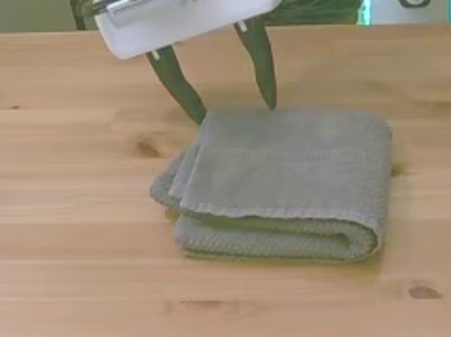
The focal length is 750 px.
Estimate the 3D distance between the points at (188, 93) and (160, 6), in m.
0.102
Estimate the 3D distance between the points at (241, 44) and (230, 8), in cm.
4.1
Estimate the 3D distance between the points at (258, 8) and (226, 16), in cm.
3.5
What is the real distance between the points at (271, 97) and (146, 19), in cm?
14.9
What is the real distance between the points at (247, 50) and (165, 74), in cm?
10.1
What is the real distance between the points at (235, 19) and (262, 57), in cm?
4.7
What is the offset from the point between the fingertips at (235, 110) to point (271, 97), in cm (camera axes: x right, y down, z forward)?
3.9, -1.5, -2.6
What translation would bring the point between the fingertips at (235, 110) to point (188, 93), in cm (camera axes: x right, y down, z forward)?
-5.0, -1.8, 0.0
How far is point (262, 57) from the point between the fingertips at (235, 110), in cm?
7.4
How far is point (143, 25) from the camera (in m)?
0.757
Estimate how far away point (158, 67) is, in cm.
78.3
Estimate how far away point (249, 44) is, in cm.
73.7
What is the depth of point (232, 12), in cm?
71.9
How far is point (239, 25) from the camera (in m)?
0.731
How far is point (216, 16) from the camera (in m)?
0.726
